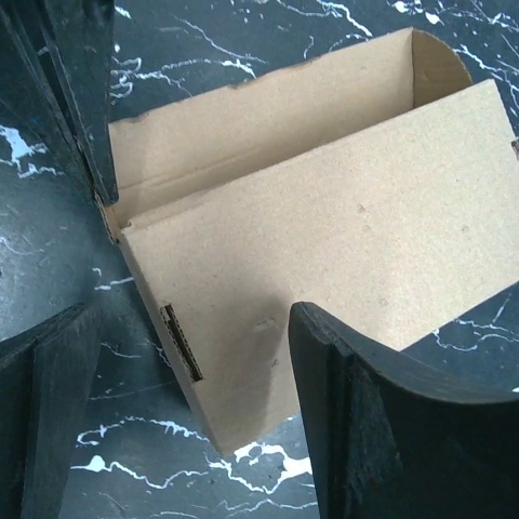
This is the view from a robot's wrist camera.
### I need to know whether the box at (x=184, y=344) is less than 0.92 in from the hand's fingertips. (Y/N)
Y.

